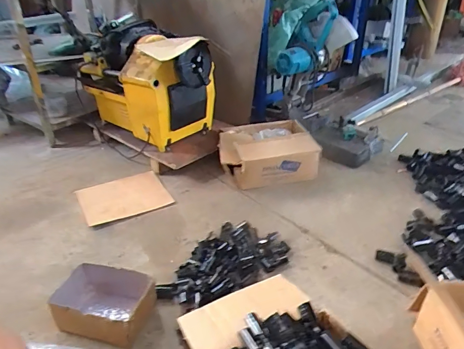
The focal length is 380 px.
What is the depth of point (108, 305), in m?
0.841
